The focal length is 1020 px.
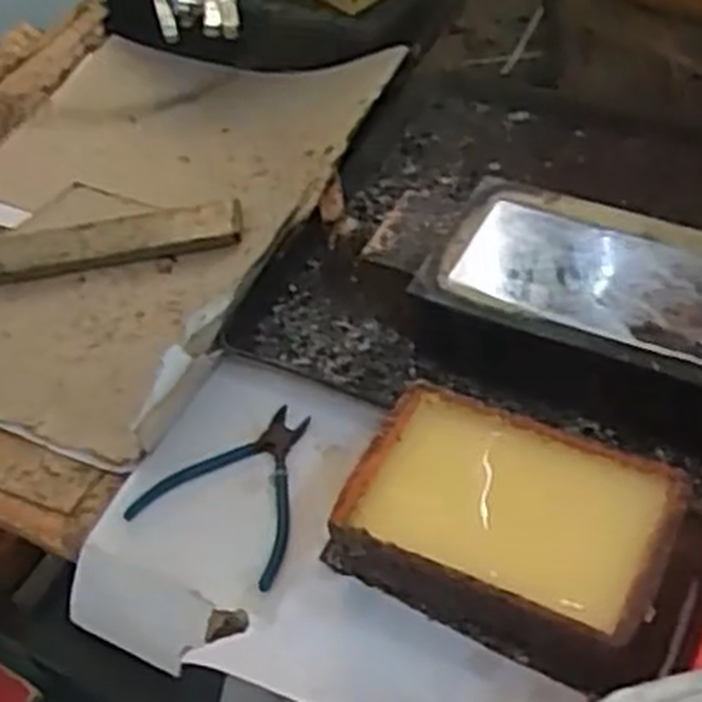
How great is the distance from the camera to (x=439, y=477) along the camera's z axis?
2.189 ft

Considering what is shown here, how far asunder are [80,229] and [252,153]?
0.19m

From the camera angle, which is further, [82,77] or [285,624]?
[82,77]

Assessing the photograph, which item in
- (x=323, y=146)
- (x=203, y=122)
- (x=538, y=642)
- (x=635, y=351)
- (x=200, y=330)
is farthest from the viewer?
(x=203, y=122)

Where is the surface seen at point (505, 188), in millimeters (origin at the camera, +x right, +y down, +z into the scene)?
(122, -128, 809)

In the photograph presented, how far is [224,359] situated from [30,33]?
60.1cm

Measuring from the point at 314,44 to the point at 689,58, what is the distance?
392 millimetres

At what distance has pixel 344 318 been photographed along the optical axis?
848 mm

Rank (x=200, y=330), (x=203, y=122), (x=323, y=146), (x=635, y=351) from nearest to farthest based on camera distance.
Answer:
1. (x=635, y=351)
2. (x=200, y=330)
3. (x=323, y=146)
4. (x=203, y=122)

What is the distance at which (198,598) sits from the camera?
694mm

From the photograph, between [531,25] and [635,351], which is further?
[531,25]

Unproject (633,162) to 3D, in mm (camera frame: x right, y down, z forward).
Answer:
(264, -176, 960)

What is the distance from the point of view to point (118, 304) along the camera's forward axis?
92.6 cm

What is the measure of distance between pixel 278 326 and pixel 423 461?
0.769 feet

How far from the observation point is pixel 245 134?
3.483 ft

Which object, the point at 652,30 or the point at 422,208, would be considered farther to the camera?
the point at 652,30

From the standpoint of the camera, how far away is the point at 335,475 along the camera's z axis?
75.0 cm

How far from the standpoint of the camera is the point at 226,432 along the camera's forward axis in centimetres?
78.4

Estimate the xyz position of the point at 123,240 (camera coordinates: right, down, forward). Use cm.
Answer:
(-21.1, -10.2, 96.3)

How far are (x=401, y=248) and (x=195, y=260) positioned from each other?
0.23 m

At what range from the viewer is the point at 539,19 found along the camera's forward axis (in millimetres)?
1137

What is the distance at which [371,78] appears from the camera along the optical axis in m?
1.00

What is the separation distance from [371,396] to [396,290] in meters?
0.11
